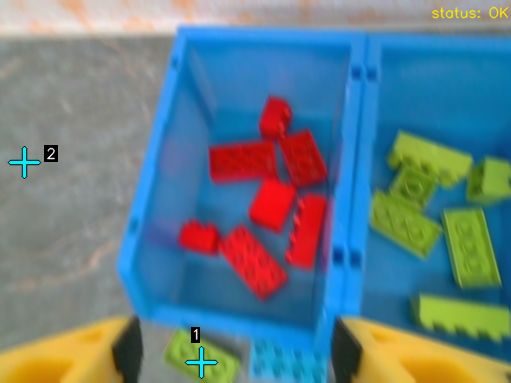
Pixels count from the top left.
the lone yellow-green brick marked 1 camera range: 32.1 cm.
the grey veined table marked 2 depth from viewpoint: 42.3 cm.
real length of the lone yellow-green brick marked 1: 6.4 cm.
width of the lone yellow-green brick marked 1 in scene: 3.2 cm.
